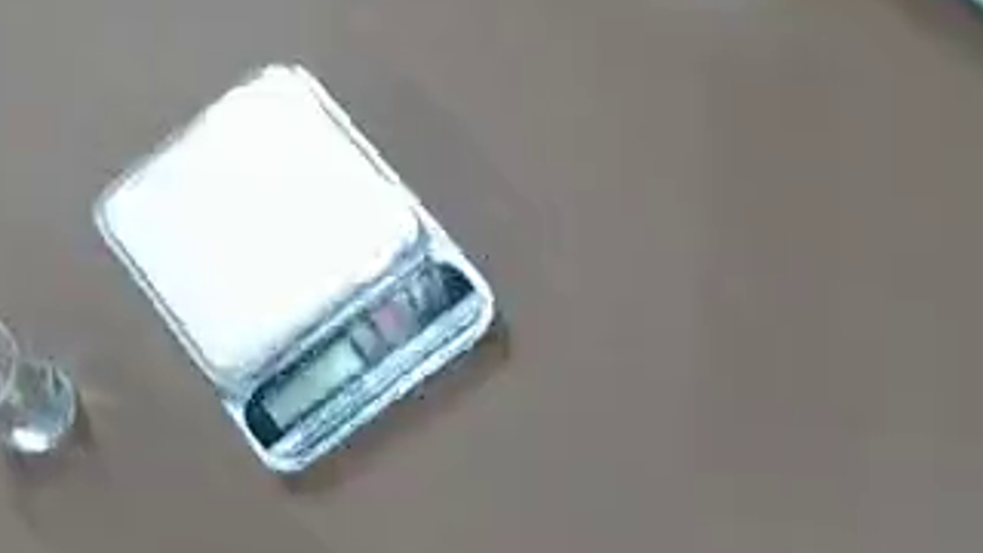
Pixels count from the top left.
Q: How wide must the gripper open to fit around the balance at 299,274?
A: 14.4 centimeters.
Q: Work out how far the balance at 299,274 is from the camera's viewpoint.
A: 63.2 centimeters.
